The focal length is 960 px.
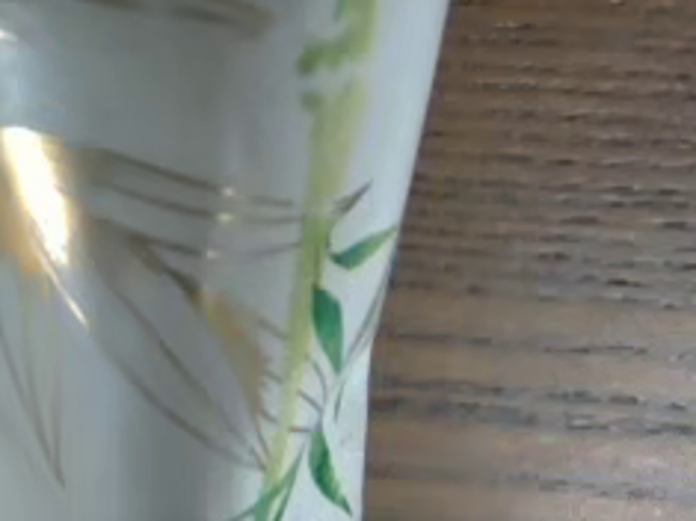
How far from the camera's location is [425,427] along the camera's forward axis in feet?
0.410

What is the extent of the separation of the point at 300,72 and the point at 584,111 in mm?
34

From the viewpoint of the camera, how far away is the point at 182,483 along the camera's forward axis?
0.089 m

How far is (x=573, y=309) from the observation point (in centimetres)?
11.9

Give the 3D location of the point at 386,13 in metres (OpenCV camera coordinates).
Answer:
(0.003, -0.024, 0.096)

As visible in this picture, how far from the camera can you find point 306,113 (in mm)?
93

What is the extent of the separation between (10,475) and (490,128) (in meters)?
0.064

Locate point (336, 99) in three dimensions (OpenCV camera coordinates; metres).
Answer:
(-0.002, -0.015, 0.095)

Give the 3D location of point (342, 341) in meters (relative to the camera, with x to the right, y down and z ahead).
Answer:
(-0.001, 0.009, 0.109)

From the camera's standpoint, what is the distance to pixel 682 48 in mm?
108

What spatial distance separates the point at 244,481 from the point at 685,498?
0.068m

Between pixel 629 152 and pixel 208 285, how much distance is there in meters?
0.050

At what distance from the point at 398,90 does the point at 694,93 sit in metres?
0.032

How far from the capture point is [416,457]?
12.7 centimetres

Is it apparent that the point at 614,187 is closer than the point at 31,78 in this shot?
No

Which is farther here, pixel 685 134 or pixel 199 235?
pixel 685 134

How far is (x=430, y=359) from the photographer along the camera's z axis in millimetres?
121

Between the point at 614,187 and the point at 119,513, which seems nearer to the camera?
the point at 119,513

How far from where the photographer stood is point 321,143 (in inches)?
3.74

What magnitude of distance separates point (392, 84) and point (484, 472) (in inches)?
2.18

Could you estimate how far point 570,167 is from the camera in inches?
4.40
